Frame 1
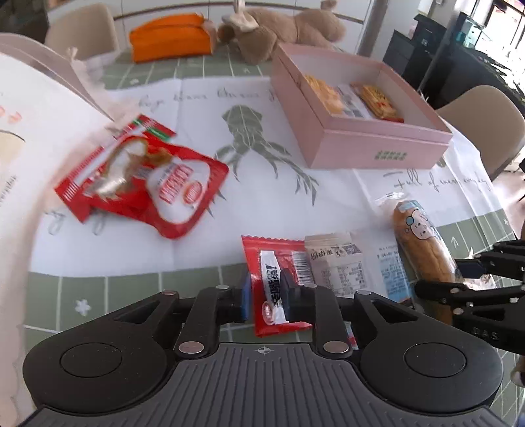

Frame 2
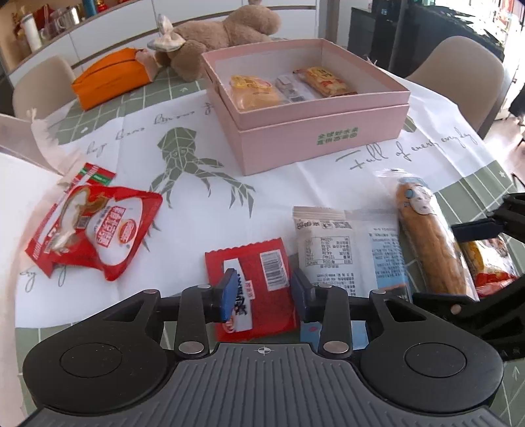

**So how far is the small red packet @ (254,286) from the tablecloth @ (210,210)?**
90mm

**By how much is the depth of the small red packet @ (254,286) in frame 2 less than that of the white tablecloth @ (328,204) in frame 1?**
82mm

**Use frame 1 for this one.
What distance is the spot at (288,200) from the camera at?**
223mm

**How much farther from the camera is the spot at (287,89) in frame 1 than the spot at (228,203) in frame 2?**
62mm

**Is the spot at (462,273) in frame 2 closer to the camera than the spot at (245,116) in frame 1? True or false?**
true

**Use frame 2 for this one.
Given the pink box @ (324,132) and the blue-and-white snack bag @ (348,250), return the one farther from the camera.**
the pink box

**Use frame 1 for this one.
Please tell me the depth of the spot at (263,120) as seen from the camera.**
281mm

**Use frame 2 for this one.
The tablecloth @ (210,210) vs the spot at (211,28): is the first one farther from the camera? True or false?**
false

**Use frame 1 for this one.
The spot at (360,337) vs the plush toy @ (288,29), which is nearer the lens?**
the spot at (360,337)

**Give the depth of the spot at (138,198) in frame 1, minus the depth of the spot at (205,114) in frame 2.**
-109mm

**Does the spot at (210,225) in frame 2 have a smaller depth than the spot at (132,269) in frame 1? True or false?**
false

